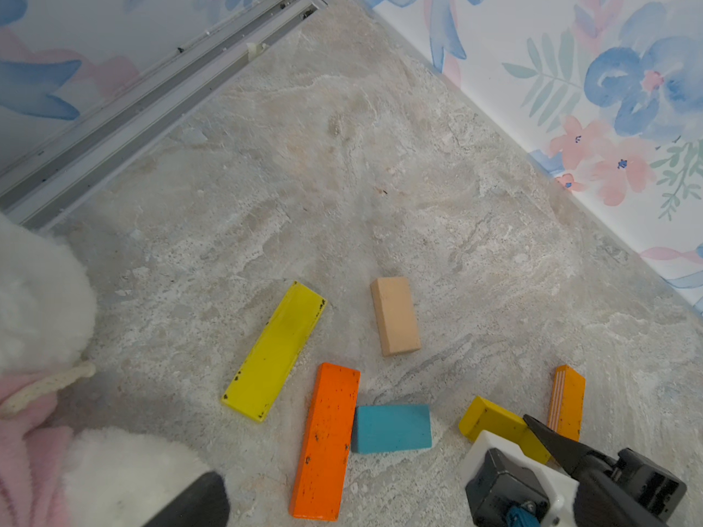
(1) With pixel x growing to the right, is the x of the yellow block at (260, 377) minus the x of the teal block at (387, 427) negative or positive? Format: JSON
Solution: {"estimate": "negative"}
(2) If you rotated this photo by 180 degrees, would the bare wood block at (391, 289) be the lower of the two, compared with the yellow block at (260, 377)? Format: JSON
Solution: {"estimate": "yes"}
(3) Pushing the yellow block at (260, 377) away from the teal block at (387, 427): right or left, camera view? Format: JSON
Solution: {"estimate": "left"}
